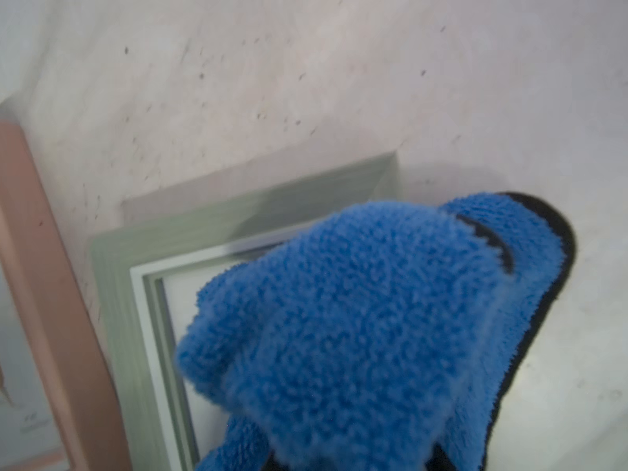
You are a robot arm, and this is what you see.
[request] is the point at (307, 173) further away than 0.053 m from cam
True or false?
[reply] true
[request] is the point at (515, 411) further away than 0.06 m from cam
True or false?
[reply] true
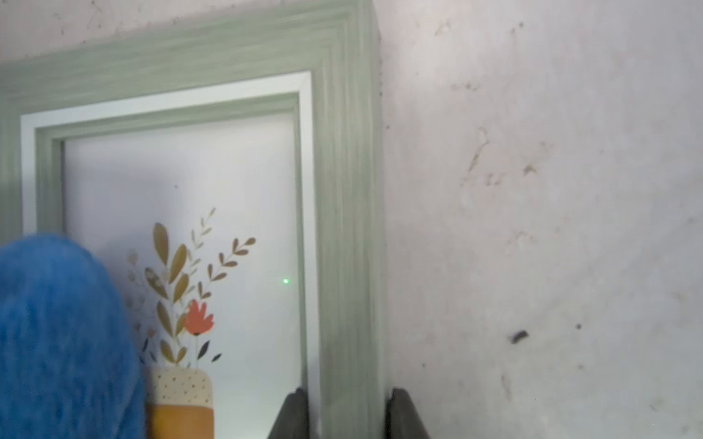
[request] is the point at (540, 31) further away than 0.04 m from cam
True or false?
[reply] true
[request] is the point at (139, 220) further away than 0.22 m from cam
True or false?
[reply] false
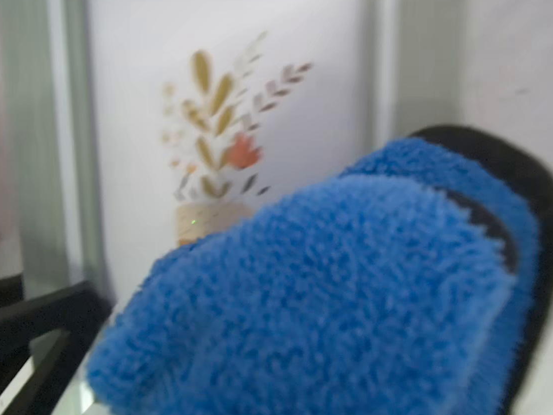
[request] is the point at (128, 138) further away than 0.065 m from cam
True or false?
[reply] true
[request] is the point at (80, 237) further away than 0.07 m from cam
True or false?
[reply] true
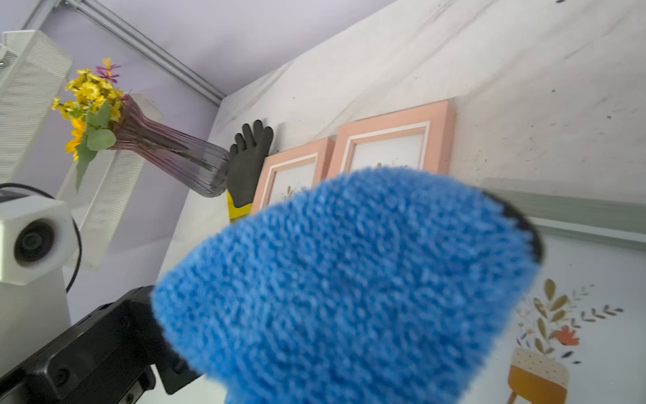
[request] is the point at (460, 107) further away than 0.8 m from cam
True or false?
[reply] false
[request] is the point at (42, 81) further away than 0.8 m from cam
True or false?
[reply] false
